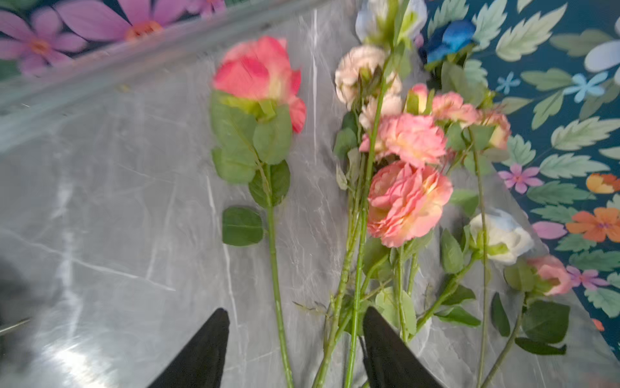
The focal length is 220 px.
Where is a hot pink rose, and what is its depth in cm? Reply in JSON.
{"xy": [410, 194], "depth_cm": 17.7}
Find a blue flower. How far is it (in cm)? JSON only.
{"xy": [504, 84], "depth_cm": 35.6}
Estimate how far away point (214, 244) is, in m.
0.18
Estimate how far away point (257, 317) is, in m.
0.19
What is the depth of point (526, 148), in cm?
38.3
